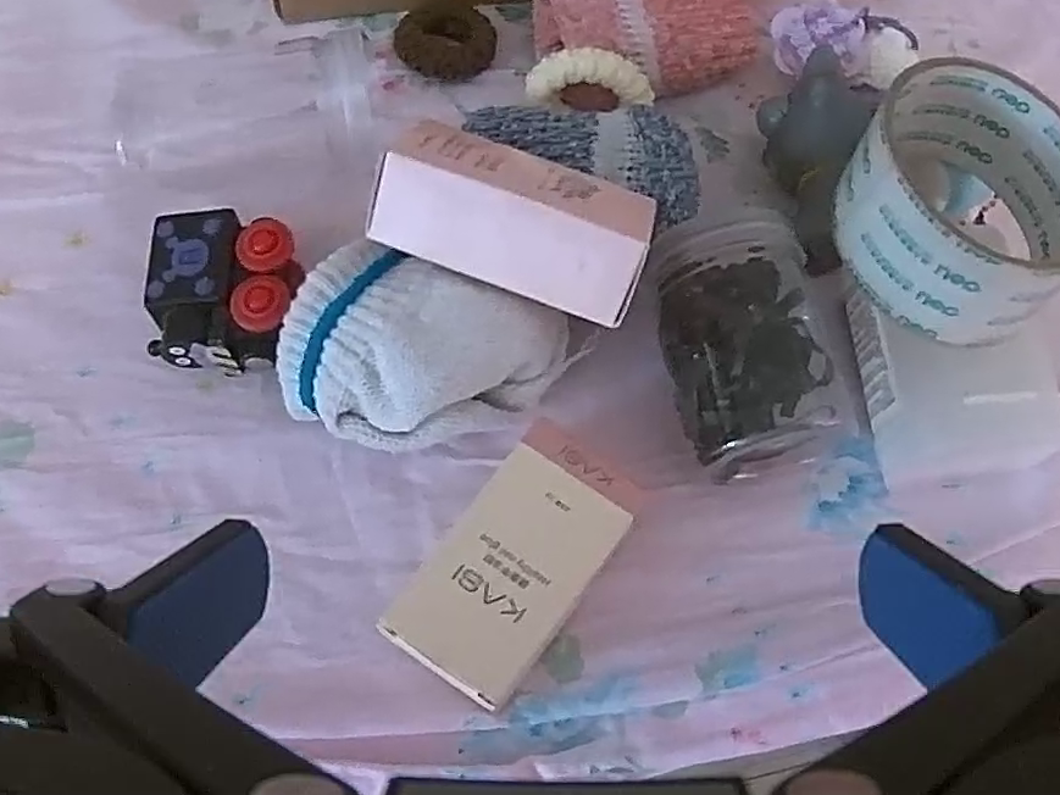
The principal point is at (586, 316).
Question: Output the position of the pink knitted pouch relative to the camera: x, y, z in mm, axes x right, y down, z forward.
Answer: (45, -115, 339)

